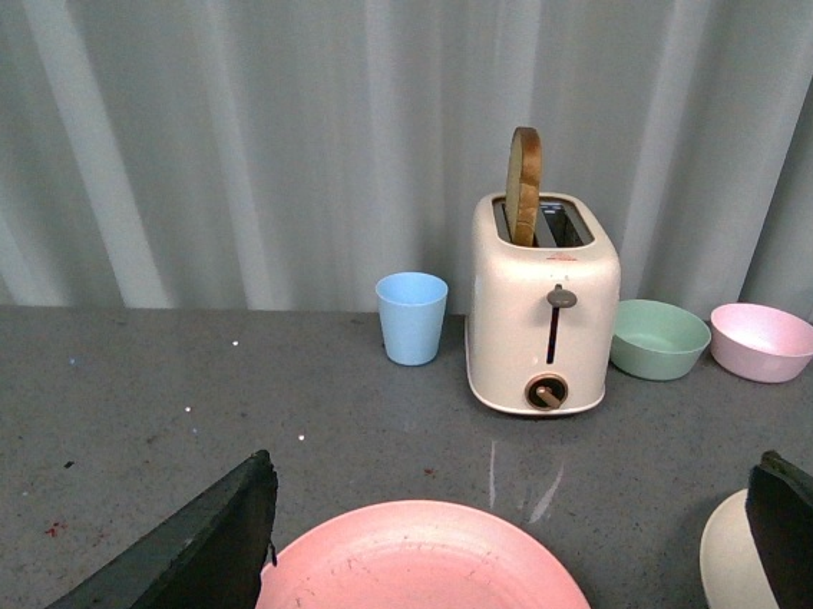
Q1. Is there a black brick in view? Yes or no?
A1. no

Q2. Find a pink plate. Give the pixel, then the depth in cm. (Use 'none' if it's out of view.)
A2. <423, 602>, 37.7 cm

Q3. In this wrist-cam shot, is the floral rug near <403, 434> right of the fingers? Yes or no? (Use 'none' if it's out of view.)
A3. none

